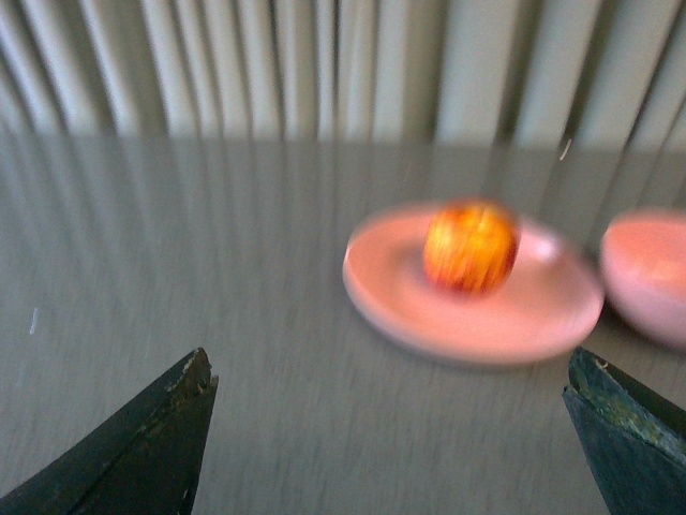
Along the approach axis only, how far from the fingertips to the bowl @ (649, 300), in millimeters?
around 149 millimeters

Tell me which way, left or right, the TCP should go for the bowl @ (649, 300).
right

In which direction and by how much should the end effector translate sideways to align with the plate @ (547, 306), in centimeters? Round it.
right by 15 centimeters

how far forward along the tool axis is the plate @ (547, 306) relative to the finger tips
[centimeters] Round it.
around 19 centimeters

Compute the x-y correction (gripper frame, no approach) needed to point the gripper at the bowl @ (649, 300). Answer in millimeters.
right by 190 millimeters and down by 89 millimeters

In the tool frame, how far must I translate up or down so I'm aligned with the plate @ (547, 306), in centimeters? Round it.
down by 12 centimeters

